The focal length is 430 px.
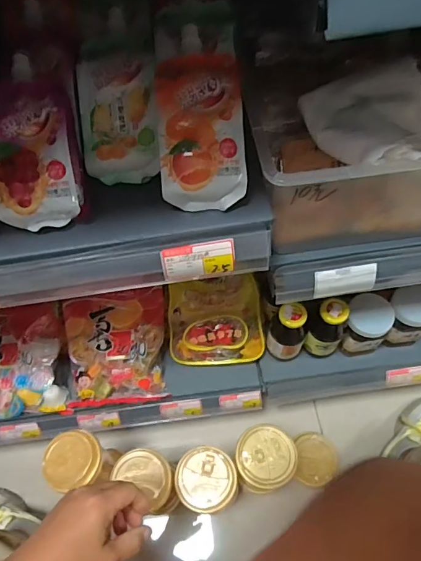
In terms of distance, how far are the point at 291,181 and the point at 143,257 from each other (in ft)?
0.539

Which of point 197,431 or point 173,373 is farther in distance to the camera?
point 197,431

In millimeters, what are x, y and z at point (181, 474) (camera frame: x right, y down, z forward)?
(-39, 262, 565)

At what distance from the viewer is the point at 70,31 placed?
0.442 meters

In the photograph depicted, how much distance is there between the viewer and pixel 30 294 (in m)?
0.442

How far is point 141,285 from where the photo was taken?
44.7cm

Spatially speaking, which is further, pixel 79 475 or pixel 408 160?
pixel 79 475

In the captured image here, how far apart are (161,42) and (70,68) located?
94 millimetres

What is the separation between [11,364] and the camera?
70.8 centimetres

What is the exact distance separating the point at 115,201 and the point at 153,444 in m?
0.575

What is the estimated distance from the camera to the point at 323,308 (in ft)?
2.131

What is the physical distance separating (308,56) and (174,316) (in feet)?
1.399

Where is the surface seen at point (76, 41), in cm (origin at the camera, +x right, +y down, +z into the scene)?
(-13.7, -24.3, 44.0)

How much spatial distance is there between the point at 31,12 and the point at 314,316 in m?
0.530

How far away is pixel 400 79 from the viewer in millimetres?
437

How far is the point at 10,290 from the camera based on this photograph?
1.420 ft

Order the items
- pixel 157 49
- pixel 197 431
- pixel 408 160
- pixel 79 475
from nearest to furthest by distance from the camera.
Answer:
1. pixel 408 160
2. pixel 157 49
3. pixel 79 475
4. pixel 197 431

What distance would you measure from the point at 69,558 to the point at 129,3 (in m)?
0.532

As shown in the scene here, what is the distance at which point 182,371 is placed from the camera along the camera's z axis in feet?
2.538

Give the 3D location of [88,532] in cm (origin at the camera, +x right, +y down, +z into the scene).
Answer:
(-10.6, 21.8, 35.7)

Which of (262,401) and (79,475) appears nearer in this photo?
(79,475)

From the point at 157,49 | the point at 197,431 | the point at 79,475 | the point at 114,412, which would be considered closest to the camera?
the point at 157,49

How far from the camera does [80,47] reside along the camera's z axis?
0.439 meters
